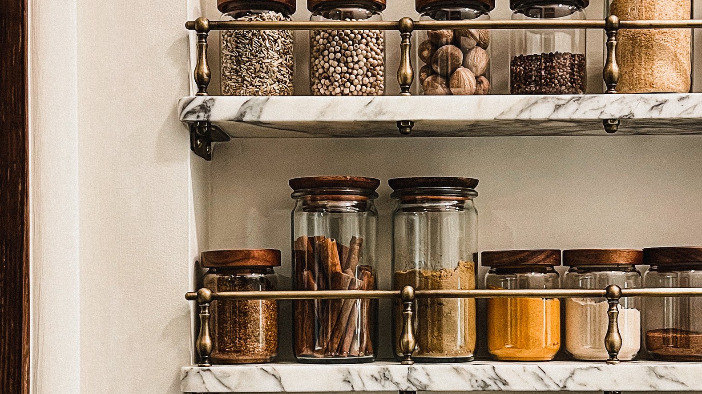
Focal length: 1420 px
Query: Give me the range from the camera to the jar of turmeric powder at column 522, row 312.
Result: Roughly 1044 millimetres.
Query: Estimate the distance that separates the jar of turmeric powder at column 522, row 312 and the point at column 17, row 337.
Result: Roughly 363 millimetres.
Query: Distance of the point at column 332, row 145 relative to the jar of cinnamon sticks at column 334, row 265?
Result: Roughly 122 millimetres.
Query: What's the depth to the jar of cinnamon sticks at column 334, row 265?
Result: Roughly 1046 millimetres.
Query: please estimate depth for the point at column 104, row 7
Result: Roughly 1044 millimetres.
Query: I want to know how far the point at column 332, row 145 is from the camera.
Result: Roughly 1123 millimetres.
Query: How far away does the point at column 17, row 337 sit from the point where this was shot?
Result: Roughly 977 millimetres.
